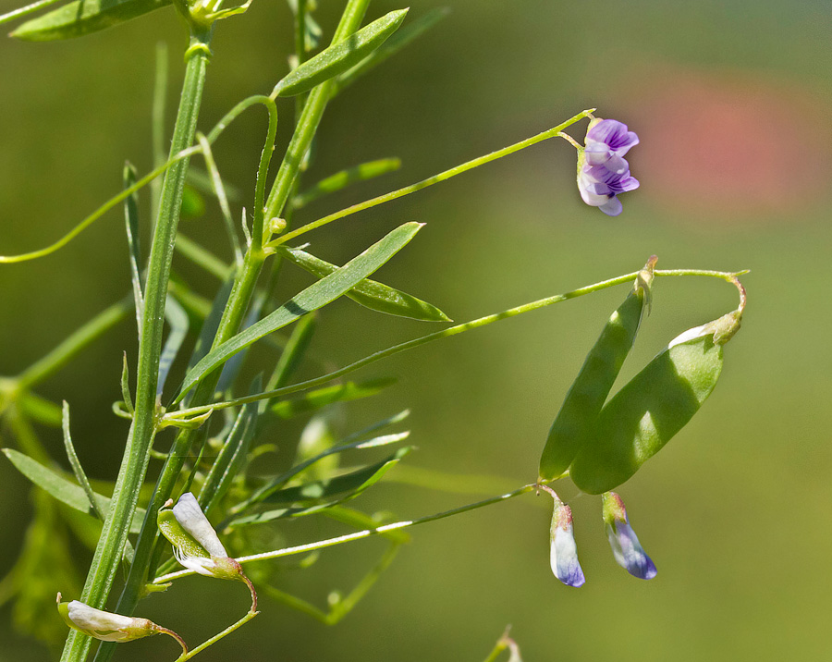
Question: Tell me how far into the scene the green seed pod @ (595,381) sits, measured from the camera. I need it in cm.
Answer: around 7 centimetres

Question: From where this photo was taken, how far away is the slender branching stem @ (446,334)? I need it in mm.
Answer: around 63 millimetres

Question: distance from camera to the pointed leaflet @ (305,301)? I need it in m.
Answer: around 0.06 metres

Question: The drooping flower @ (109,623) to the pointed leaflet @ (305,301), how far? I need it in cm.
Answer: around 2 centimetres

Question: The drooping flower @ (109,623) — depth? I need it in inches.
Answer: around 2 inches

